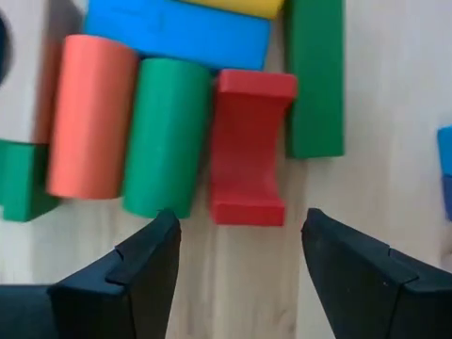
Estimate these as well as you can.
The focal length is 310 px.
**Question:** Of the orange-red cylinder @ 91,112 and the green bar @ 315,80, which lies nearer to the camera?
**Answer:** The orange-red cylinder

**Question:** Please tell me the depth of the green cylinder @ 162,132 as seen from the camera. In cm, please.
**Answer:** 11.5 centimetres

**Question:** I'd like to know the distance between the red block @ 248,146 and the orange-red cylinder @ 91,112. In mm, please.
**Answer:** 64 millimetres

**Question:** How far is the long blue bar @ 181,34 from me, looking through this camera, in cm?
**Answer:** 12.4 centimetres

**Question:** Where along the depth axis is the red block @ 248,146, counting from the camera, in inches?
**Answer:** 5.2 inches

